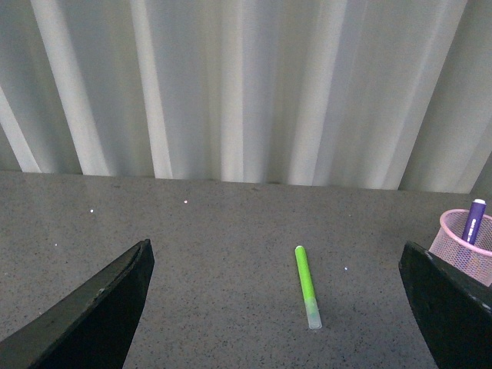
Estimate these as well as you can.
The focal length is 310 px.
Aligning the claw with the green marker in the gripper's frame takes 73 millimeters right and 247 millimeters down.
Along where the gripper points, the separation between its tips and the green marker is 215 millimeters.
